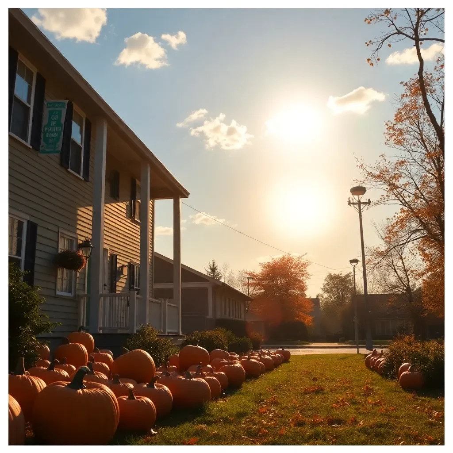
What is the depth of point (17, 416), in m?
3.69
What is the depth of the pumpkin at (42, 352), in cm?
735.5
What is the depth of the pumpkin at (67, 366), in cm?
631.2
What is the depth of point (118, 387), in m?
5.65
